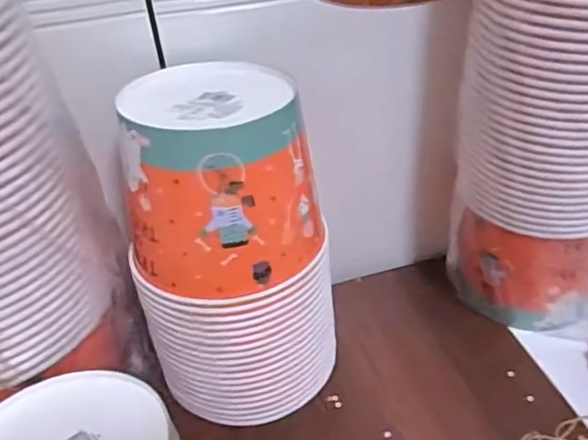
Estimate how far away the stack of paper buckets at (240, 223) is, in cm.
50.6
